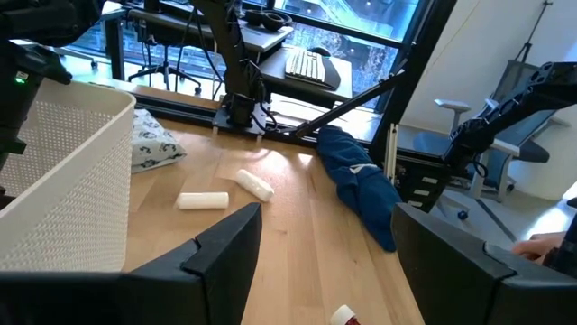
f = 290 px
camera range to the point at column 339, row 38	3391 mm
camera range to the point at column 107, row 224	284 mm
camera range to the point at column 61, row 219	194 mm
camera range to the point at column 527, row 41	2755 mm
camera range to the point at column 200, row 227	457 mm
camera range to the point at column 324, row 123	748 mm
